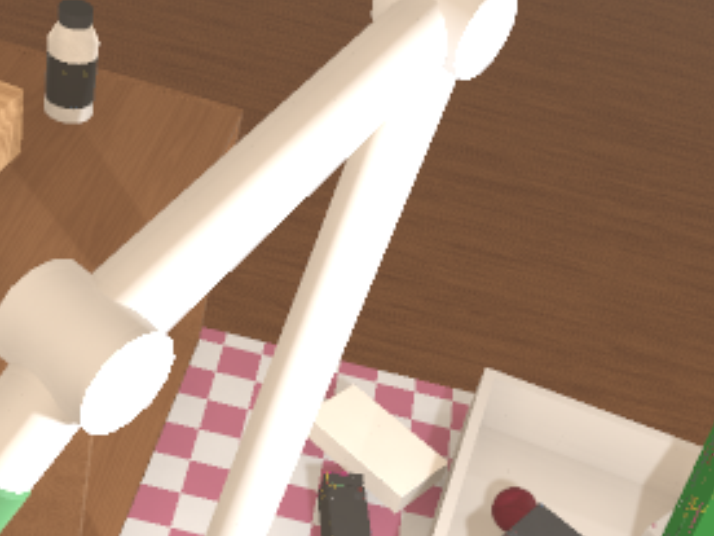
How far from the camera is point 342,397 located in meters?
1.321

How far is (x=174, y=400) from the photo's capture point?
1.297 meters

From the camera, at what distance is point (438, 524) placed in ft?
3.780

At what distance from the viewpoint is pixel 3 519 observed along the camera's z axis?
545 millimetres

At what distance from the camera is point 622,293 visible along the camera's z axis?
271.6 centimetres

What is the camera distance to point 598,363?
2511 millimetres

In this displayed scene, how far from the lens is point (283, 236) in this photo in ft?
8.523

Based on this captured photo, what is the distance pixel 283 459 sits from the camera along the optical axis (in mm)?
841

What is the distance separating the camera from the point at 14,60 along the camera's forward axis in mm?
1162
